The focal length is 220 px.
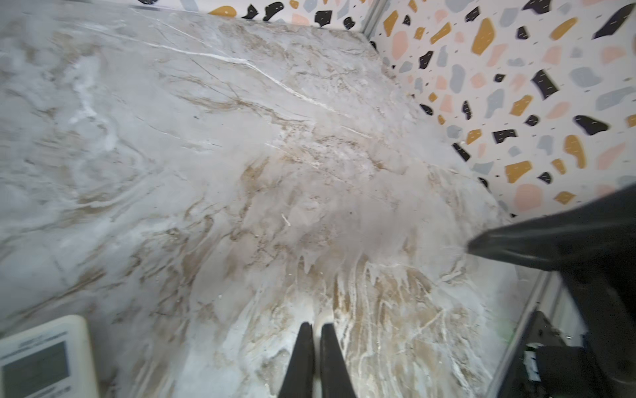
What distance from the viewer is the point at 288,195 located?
306 mm

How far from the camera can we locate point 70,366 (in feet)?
0.502

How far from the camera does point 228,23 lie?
424 millimetres

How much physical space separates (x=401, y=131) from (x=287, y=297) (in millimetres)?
412

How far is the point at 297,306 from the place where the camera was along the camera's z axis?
0.814 ft

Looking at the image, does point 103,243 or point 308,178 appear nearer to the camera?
point 103,243

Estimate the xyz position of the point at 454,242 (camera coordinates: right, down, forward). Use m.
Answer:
(0.248, 0.055, 0.394)

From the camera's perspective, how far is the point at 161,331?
19.6cm

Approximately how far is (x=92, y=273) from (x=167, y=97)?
22.1 cm

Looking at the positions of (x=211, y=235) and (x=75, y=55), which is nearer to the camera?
(x=211, y=235)

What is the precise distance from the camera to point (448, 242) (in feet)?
1.271

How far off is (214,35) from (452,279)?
1.825 feet

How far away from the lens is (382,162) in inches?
16.36

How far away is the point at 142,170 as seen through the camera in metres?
0.249

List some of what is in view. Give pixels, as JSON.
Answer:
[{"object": "display", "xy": [44, 361]}]

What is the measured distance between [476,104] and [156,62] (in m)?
0.663

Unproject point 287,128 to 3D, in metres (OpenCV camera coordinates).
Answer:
(-0.043, -0.122, 0.362)

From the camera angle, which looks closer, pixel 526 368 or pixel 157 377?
pixel 157 377
